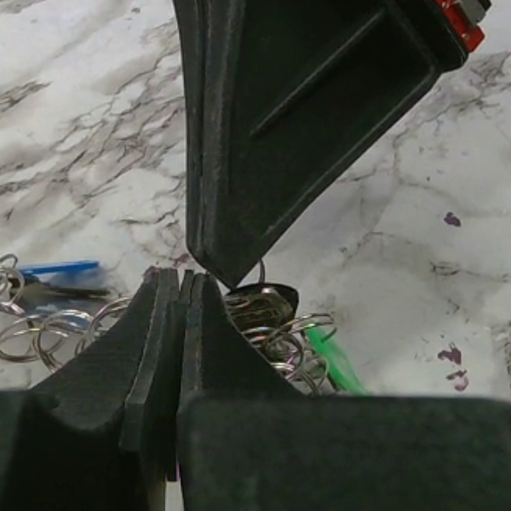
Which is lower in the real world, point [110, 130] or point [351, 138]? Point [110, 130].
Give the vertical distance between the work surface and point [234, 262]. 0.107 meters.
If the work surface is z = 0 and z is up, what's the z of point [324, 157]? 0.118 meters.
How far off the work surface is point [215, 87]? 0.139 meters.
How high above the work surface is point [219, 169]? 0.125 meters.
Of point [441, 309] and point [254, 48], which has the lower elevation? Point [441, 309].
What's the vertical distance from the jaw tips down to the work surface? 0.109 meters.
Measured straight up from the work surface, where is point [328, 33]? 0.142 meters.
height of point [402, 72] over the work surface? 0.134 meters.
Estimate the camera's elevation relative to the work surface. 0.231 meters.
